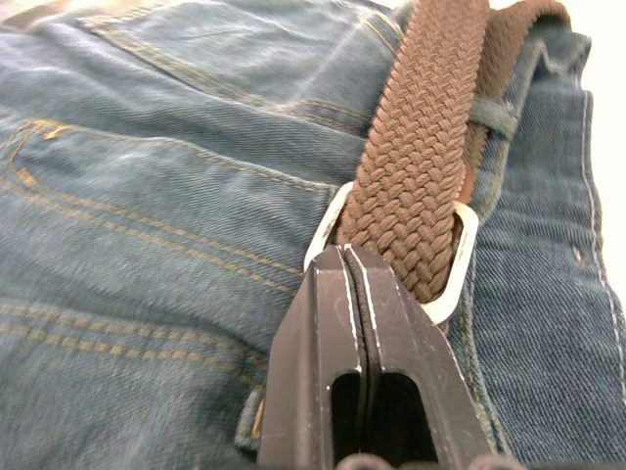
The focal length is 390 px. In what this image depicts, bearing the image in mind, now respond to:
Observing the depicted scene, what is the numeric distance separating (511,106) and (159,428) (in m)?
0.160

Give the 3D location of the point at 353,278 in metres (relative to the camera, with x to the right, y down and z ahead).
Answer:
(0.008, 0.008, 0.077)

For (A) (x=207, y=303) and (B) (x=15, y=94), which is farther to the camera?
(B) (x=15, y=94)

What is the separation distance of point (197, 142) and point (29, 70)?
102mm

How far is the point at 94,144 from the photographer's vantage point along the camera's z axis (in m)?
0.141

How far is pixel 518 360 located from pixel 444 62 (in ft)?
0.341

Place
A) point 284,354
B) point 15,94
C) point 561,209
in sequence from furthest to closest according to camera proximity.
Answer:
point 15,94, point 561,209, point 284,354

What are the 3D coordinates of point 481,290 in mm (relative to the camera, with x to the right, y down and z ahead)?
(47, 15, 106)

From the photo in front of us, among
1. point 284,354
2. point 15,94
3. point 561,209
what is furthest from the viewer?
point 15,94

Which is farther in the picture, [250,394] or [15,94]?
[15,94]

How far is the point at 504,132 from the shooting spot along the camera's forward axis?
0.145 metres

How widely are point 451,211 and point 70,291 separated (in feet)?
0.344

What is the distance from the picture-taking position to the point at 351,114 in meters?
0.156

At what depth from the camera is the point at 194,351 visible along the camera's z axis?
9.3cm

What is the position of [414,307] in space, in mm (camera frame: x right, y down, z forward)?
(19, 13, 70)

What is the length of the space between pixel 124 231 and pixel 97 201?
0.055 feet

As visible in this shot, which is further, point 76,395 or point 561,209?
point 561,209

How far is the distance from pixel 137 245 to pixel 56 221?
0.029 m

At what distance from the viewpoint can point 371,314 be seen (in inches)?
2.60

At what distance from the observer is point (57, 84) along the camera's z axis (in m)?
0.167

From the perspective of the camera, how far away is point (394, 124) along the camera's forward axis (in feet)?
0.396

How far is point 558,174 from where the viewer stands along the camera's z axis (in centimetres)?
14.0

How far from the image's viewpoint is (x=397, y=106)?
4.98 inches
